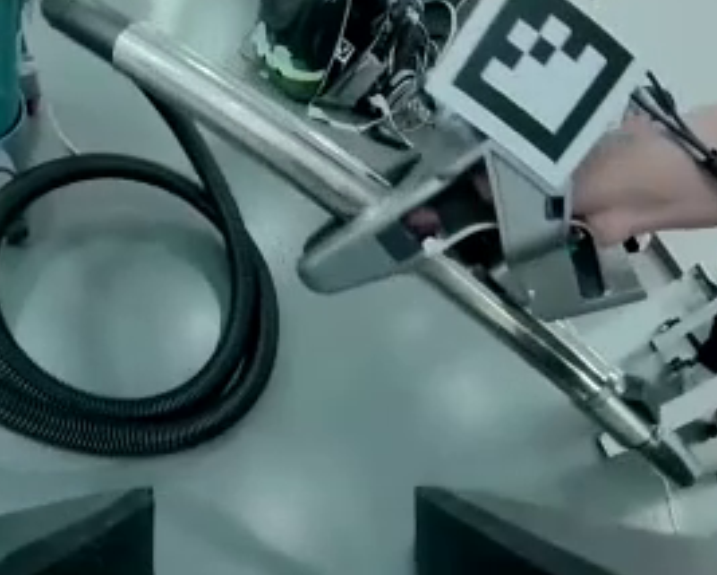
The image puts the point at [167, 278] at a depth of 55.8 cm.
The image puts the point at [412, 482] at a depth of 59.5 cm.
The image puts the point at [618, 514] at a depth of 85.2 cm.
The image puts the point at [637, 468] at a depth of 101.4 cm.
